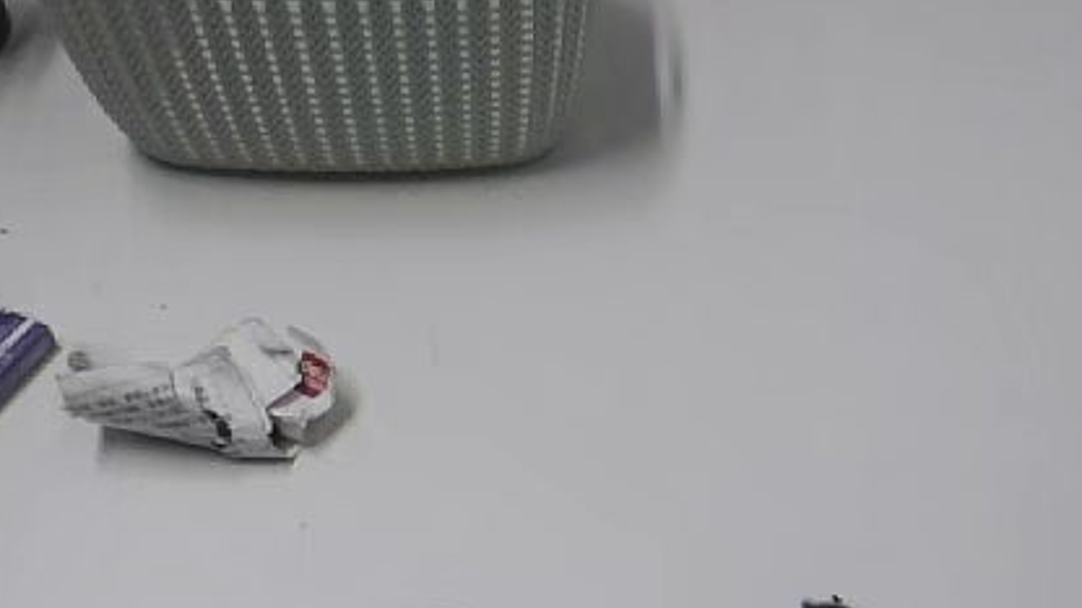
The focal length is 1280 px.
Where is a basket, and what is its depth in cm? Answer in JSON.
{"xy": [258, 16], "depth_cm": 42.9}
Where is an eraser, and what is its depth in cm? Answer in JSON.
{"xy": [14, 346], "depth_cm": 42.7}
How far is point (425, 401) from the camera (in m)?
0.435
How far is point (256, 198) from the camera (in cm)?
49.2
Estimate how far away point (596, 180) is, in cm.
50.8
